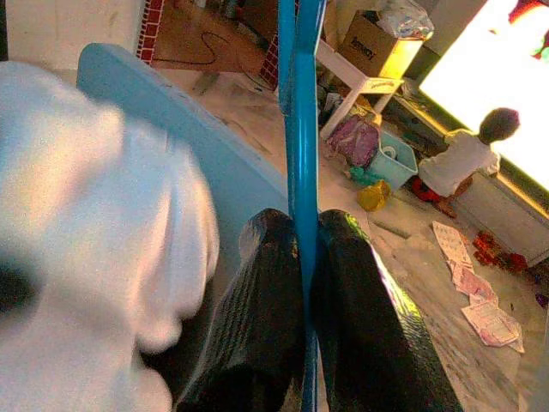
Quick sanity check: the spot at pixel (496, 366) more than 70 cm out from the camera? Yes
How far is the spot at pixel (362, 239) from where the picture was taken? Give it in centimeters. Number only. 7.7
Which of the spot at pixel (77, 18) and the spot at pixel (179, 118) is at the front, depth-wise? spot at pixel (179, 118)
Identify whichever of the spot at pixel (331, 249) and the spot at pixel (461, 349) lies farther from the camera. spot at pixel (461, 349)
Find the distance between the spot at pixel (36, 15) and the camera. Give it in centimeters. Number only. 102.9
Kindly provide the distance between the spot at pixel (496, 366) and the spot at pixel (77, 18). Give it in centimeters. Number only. 187.0
